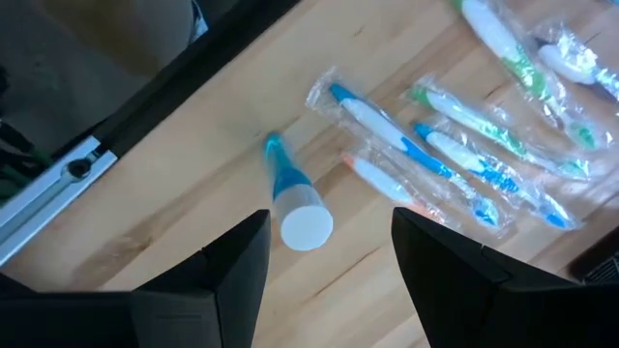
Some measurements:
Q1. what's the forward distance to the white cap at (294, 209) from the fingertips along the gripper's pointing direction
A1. About 13 mm, forward only.

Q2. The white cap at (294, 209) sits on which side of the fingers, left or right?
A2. Looks like left.

